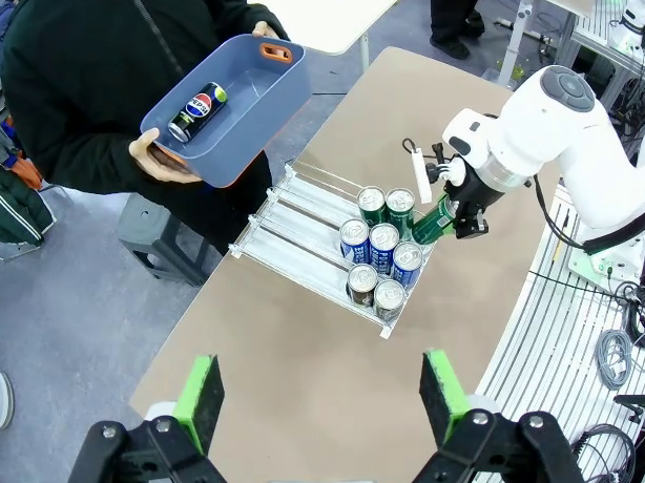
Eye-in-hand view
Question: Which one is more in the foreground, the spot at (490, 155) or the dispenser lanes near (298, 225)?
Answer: spot at (490, 155)

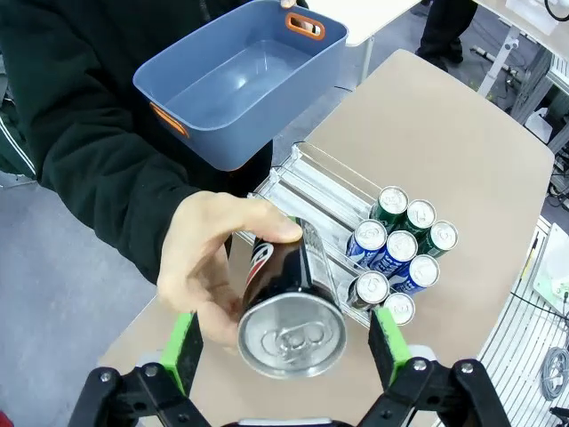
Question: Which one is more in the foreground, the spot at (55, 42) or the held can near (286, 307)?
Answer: held can near (286, 307)

